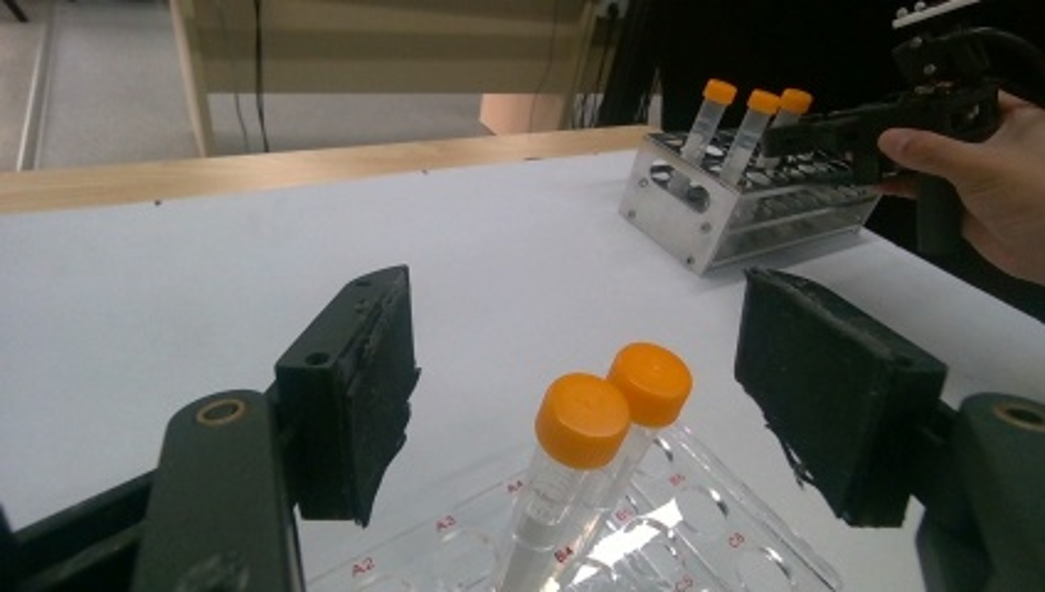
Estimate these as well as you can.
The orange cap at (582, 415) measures two centimetres across.
